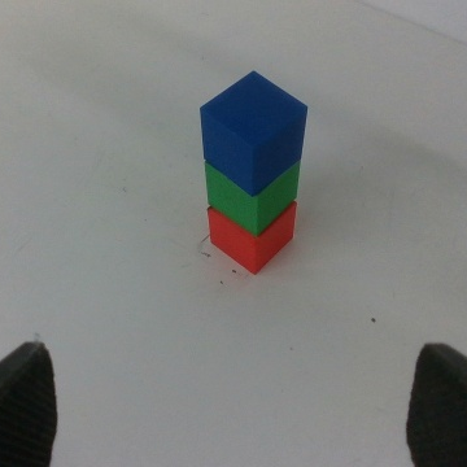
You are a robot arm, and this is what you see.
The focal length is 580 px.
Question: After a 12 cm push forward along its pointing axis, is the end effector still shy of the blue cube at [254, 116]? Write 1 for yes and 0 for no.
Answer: 1

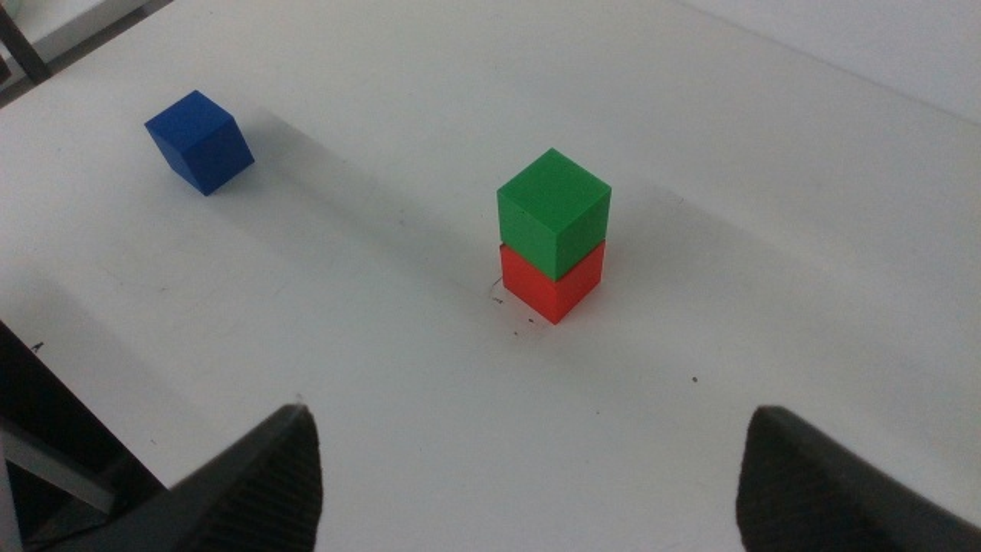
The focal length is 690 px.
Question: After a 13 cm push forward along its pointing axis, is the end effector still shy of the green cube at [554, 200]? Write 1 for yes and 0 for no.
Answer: 1

